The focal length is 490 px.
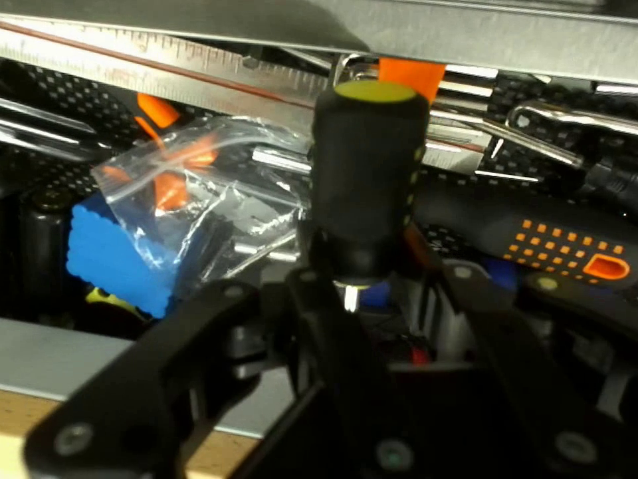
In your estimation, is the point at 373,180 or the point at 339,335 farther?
the point at 373,180

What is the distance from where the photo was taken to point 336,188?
13.8 cm

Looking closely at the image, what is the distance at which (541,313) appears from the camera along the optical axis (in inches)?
4.69

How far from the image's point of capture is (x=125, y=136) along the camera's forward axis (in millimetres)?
297

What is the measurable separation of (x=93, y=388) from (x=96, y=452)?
1.5cm

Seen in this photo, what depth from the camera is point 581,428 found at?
76 mm

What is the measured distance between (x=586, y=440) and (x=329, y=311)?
50 mm

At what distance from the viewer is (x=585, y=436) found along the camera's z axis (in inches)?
2.92

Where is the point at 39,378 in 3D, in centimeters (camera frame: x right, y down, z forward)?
(-13.4, 6.7, 22.6)

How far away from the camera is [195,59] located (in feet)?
0.822

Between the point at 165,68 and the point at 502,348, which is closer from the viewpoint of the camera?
the point at 502,348

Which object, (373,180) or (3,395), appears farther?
(3,395)

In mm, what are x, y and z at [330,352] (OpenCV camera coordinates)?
(2, 21, 91)

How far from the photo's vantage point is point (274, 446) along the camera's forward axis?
0.076 meters

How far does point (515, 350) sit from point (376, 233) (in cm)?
5.7

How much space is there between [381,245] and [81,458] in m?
0.097

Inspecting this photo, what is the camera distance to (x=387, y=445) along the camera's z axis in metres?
0.070
